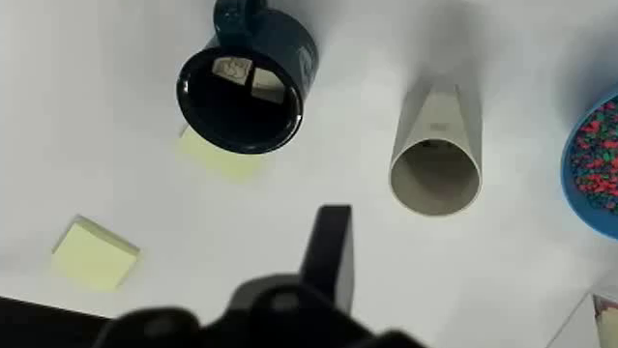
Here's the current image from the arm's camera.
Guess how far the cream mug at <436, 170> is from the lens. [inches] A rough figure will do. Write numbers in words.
twenty-six inches

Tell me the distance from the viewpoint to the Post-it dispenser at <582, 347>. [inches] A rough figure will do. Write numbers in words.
twenty-nine inches

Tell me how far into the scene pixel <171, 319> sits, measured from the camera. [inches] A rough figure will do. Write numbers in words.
five inches

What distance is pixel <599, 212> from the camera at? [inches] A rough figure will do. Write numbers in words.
twenty-five inches

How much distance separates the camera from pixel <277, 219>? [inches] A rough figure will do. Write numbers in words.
thirty-one inches

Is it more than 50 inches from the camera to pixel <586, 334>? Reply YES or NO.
NO

